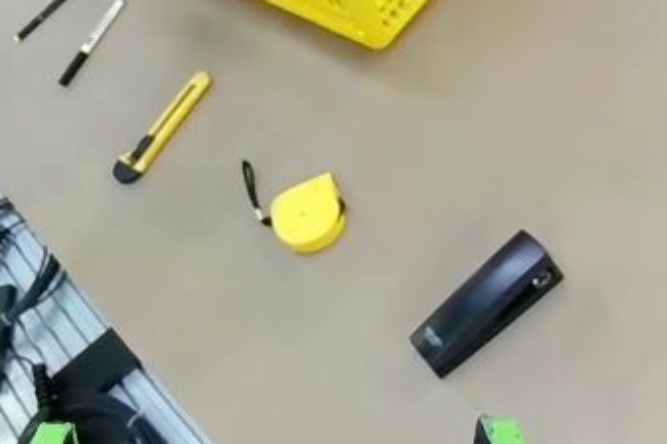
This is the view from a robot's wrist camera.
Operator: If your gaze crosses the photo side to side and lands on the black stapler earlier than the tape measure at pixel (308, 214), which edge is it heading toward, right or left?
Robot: left
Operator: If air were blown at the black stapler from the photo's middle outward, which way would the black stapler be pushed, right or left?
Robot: right
